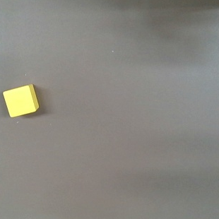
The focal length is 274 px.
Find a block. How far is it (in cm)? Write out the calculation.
Location: (20, 100)
Edge pixels: (6, 105), (37, 97)
Apparent size = √((37 − 6)² + (105 − 97)²) = 32 px
Actual size ≈ 5.8 cm
Distance = focal length × actual size ÷ apparent size = 274 × 5.8 ÷ 32 = 49.7 cm
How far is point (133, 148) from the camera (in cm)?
56.0
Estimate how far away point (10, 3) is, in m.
0.503
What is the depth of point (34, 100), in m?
0.507
